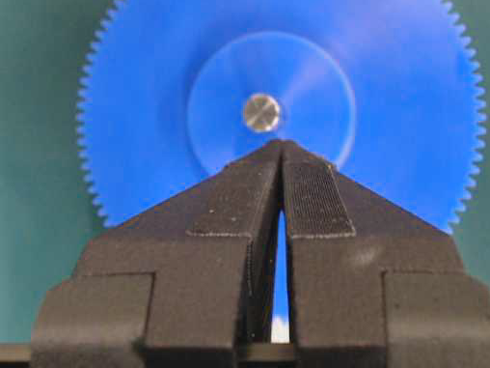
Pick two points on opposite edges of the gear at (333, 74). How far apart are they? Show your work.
True span ≈ 15.0 cm
Edges: (85, 71), (480, 77)
Span in pixels = √((480 − 85)² + (77 − 71)²) = 395 px
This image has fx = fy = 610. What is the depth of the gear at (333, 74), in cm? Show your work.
Depth = focal length × true span ÷ span in pixels = 610 × 15.0 ÷ 395 = 23.2 cm
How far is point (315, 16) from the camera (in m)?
0.226
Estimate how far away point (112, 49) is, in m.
0.237
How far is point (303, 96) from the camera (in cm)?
22.0
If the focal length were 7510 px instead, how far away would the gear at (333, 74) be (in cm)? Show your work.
Depth = focal length × true span ÷ span in pixels = 7510 × 15.0 ÷ 395 = 285.2 cm
